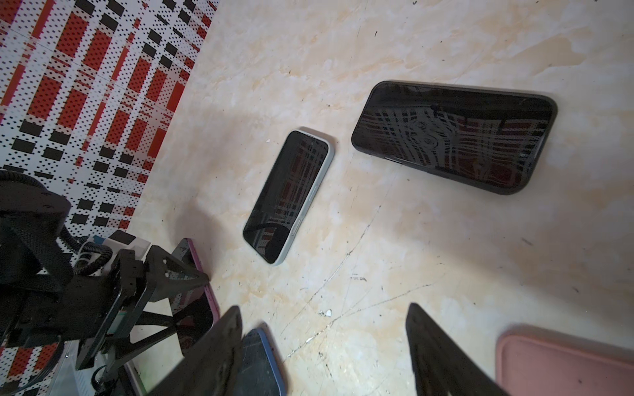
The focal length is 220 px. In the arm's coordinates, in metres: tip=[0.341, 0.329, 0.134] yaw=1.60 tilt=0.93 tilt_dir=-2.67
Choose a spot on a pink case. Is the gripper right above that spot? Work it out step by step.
Pink case: at (565, 366)
Going straight down, the gripper lands at: (387, 298)
Gap right in the image ≈ 0.103 m
Gap up in the image ≈ -0.032 m
Image right, in the arm's axes = (cos(yaw), sin(yaw)) = (cos(1.60), sin(1.60)) = (-0.029, 1.000)
Image up, in the arm's axes = (-sin(yaw), cos(yaw)) = (-1.000, -0.029)
Move = gap right · image right + gap up · image up = 0.103 · (-0.029, 1.000) + (-0.032) · (-1.000, -0.029) = (0.029, 0.104) m
Goal = tip + move = (0.341, 0.329) + (0.029, 0.104) = (0.370, 0.433) m
Length of the move = √(0.029² + 0.104²) = 0.108 m
Lined up (within 0.02 m)? 0.108 ≥ 0.02, so no
